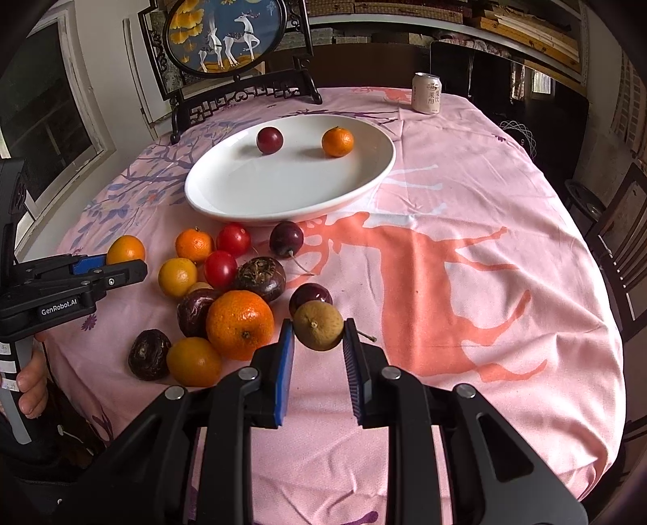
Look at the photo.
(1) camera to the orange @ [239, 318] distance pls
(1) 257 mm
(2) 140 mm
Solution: 2
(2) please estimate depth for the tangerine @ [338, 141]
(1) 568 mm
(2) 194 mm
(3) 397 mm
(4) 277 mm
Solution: 4
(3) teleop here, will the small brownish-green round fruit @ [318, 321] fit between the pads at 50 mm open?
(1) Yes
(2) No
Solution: 1
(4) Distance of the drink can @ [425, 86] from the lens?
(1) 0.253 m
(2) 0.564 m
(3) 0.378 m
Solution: 3
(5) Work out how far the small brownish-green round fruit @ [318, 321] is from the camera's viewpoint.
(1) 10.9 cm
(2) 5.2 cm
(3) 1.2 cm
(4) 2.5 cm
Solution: 1
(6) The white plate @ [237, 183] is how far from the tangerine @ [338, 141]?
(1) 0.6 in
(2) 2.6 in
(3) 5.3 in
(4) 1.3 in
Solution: 3
